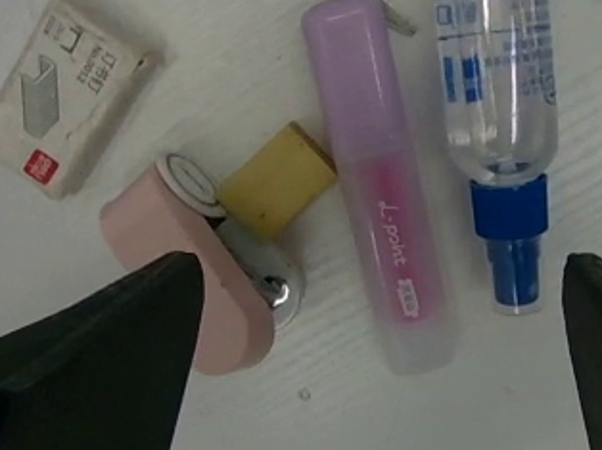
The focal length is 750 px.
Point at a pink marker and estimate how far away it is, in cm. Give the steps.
Location: (382, 186)
Edge pixels: (338, 1), (425, 370)
Apparent size = √((425 − 338)² + (370 − 1)²) = 379 px
Actual size ≈ 11.8 cm
Distance = focal length × actual size ÷ apparent size = 750 × 11.8 ÷ 379 = 23.4 cm
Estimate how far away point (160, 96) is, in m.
0.230
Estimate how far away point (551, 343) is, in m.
0.248
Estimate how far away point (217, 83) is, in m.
0.229
